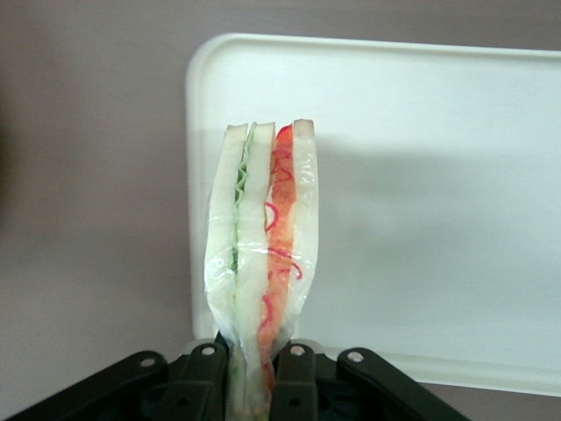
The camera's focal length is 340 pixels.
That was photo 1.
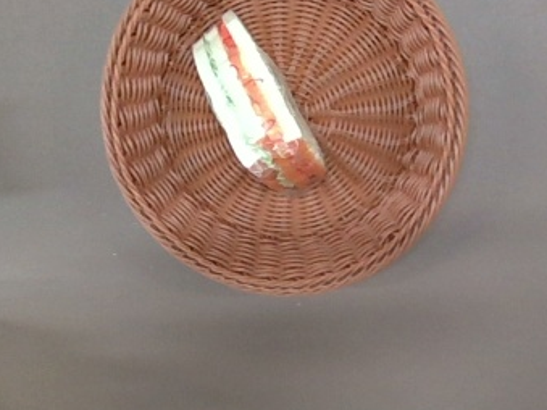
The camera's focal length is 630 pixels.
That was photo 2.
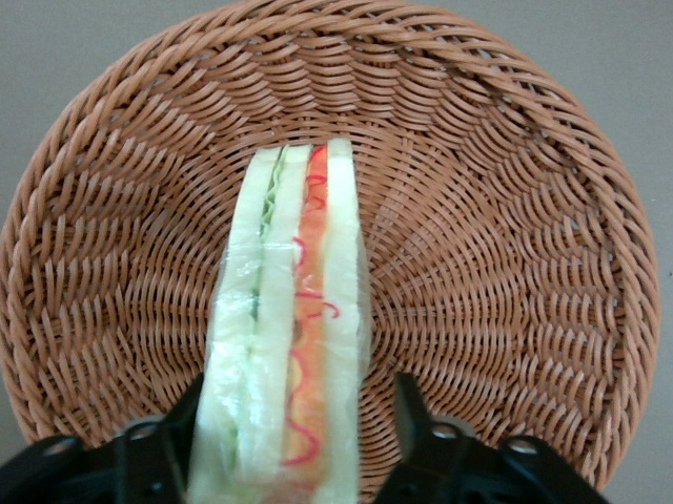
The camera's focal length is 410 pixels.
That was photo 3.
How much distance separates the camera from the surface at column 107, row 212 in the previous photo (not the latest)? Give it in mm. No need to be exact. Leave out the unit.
589
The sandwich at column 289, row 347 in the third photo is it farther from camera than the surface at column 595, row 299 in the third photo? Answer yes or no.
No
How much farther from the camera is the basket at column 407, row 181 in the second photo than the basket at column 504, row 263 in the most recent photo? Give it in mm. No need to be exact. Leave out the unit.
317
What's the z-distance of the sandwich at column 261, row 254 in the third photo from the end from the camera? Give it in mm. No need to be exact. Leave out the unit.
124
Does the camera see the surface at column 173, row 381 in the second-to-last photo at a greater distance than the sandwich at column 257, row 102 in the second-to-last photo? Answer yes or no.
Yes
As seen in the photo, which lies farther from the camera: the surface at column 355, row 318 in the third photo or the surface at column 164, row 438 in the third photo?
surface at column 355, row 318 in the third photo
